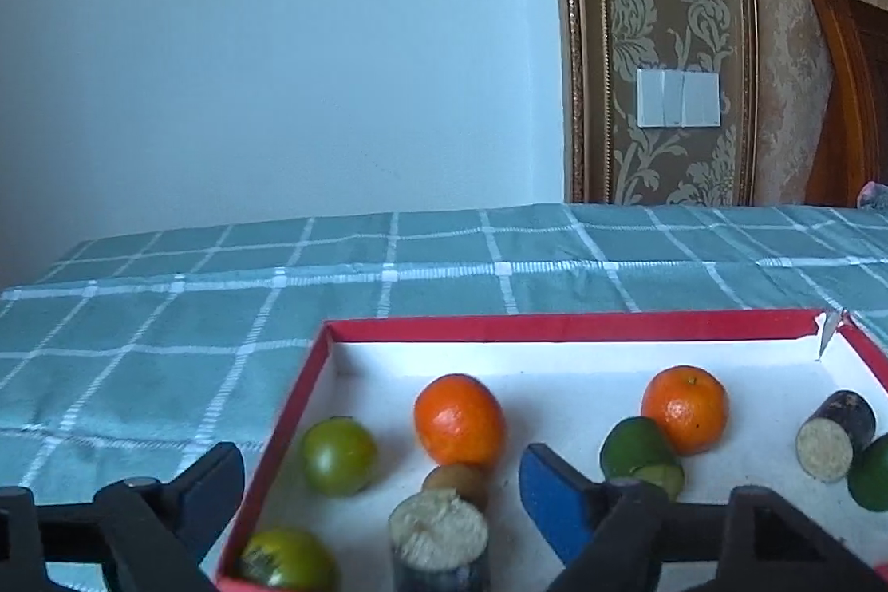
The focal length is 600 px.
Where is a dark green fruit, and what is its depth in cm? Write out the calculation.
Pixel: (341, 452)
Endpoints: (339, 416), (339, 495)
Span in pixels = 495 - 416 = 79 px
True span: about 3.4 cm
Distance = focal length * true span / span in pixels = 600 * 3.4 / 79 = 25.8 cm
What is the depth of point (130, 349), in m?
0.391
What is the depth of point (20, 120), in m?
0.696
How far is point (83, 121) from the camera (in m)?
0.720
